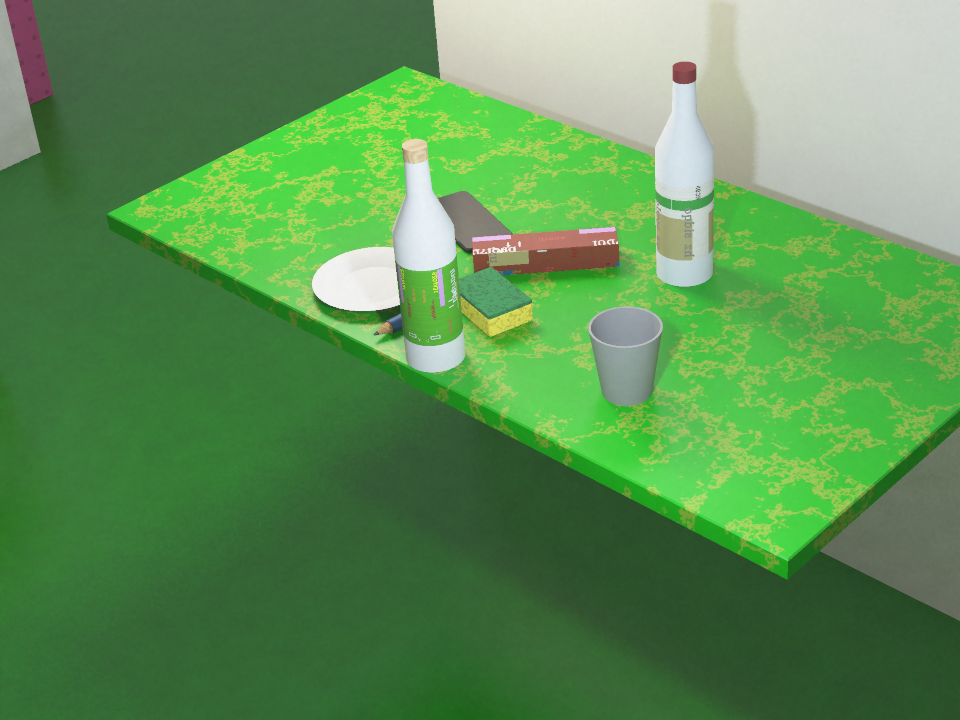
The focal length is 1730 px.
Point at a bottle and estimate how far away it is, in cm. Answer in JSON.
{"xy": [427, 270], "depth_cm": 209.3}
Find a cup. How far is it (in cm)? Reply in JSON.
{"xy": [626, 353], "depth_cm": 203.4}
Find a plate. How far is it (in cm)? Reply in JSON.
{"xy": [359, 280], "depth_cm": 236.3}
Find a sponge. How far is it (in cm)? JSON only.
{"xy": [494, 302], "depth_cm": 224.0}
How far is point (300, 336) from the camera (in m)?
3.537
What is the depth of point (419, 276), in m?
2.098
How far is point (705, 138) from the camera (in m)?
2.203
